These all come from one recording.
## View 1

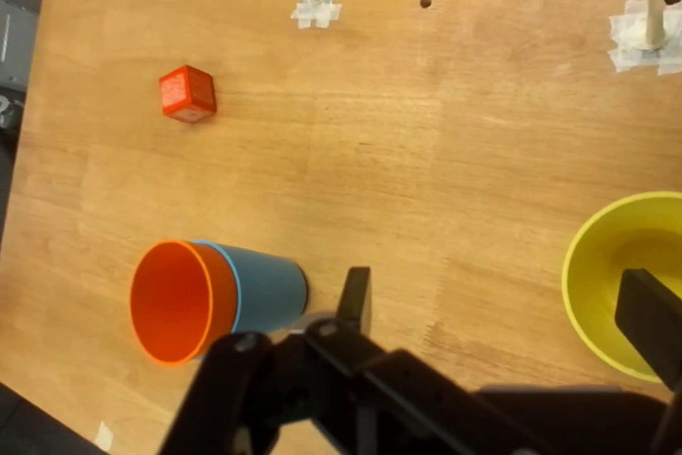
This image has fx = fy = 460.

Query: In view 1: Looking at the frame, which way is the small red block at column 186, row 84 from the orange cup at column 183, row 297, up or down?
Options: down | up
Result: up
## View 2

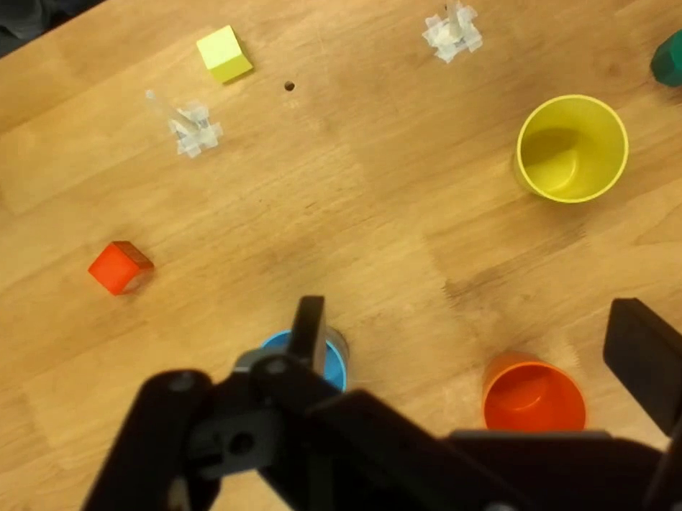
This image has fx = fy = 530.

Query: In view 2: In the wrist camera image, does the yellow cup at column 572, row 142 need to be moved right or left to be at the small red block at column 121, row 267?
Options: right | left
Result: left
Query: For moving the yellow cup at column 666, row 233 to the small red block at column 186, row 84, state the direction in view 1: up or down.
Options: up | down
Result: up
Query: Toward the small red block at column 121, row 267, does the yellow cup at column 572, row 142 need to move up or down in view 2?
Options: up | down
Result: down
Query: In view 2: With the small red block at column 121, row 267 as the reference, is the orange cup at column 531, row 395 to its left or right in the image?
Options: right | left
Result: right
